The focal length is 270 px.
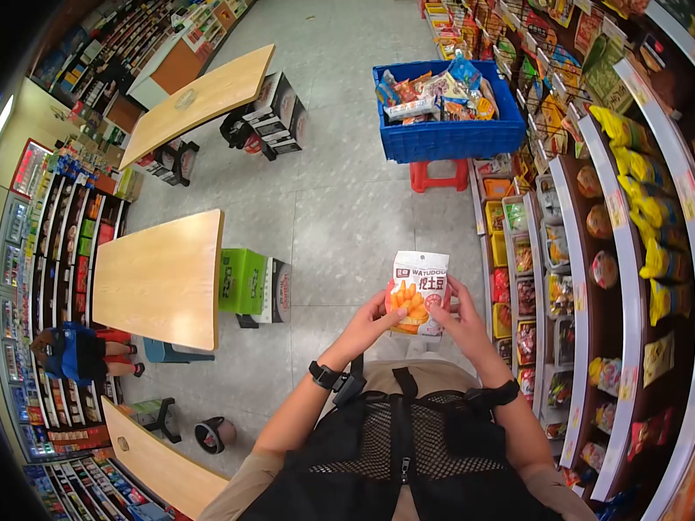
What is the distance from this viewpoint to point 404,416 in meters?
0.33

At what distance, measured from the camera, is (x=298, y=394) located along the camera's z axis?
15.81 inches

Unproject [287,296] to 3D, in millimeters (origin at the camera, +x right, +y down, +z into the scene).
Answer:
(-381, 226, 1658)

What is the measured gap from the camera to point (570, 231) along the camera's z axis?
513mm

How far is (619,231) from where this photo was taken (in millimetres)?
311

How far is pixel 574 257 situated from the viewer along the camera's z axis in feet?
1.63

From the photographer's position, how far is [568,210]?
0.52m

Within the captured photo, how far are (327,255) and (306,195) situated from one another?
0.47m

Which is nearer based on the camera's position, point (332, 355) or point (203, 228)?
point (332, 355)

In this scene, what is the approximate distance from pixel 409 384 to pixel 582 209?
24.02 inches

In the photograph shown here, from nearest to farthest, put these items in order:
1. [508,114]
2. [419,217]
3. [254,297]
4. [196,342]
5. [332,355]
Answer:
[332,355] → [508,114] → [196,342] → [254,297] → [419,217]

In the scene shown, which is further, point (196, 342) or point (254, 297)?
point (254, 297)

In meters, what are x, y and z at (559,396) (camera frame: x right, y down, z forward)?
(0.645, 0.426, 0.554)

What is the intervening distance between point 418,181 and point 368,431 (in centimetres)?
146.1

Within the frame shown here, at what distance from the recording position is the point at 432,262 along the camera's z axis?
16.97 inches

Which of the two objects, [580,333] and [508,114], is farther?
[508,114]

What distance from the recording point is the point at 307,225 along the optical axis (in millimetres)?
1814

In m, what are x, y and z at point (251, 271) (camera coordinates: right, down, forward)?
(-0.518, 0.056, 1.380)

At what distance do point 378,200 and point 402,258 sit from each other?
1.30m

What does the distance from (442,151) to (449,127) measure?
152mm

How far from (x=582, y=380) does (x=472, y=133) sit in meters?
0.95

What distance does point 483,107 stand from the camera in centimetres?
93.5

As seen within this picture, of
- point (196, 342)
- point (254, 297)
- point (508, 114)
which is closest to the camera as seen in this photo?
point (508, 114)
